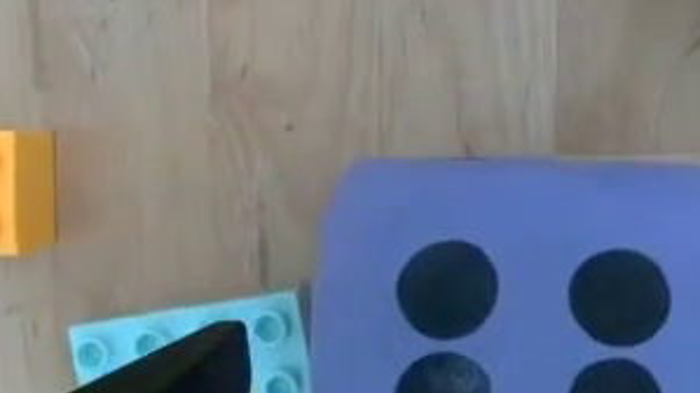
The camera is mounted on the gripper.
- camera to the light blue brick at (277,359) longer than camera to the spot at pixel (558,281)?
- Yep.
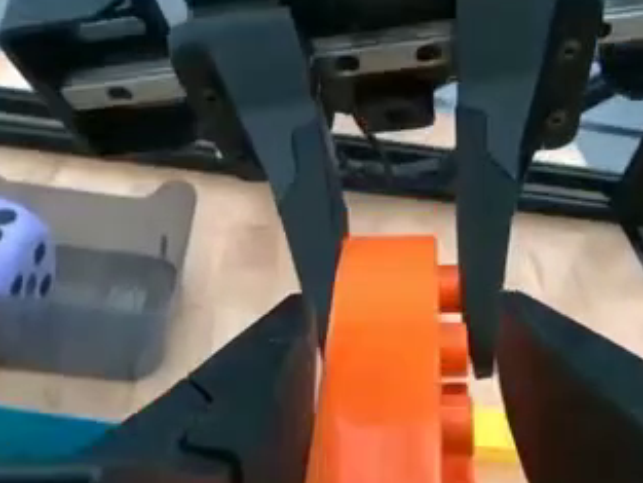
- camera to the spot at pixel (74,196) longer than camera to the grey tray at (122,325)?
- Yep.
